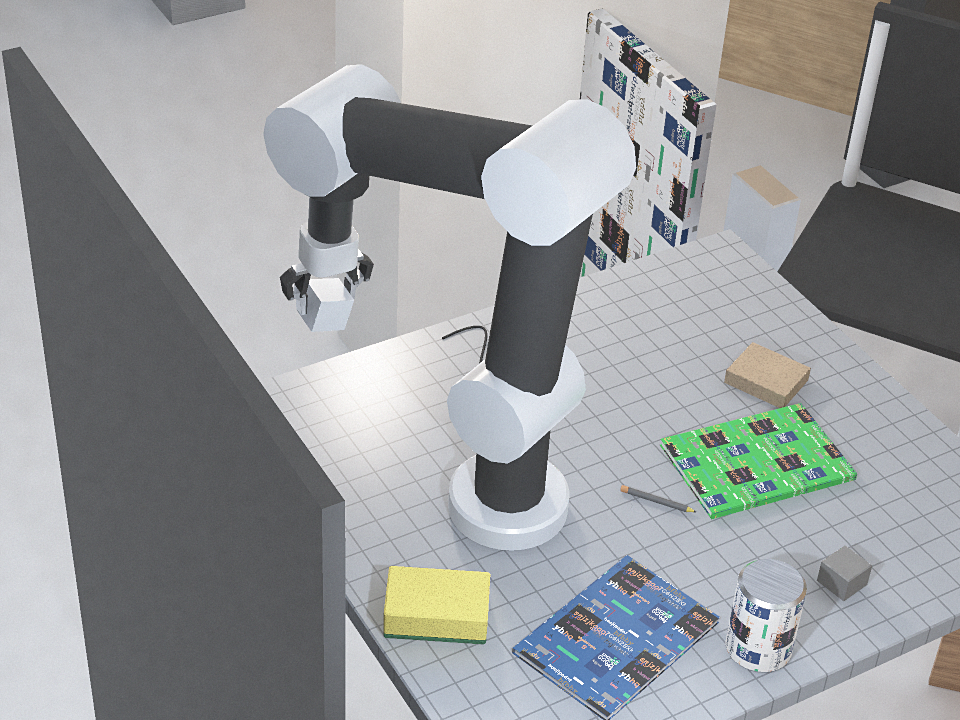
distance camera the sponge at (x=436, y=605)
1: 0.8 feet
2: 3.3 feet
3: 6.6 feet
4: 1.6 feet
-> 3
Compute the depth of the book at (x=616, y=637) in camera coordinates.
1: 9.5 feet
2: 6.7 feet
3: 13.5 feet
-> 2
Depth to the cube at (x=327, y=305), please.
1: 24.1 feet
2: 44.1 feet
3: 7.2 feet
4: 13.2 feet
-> 3
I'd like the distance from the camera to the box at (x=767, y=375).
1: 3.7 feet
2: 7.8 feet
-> 2
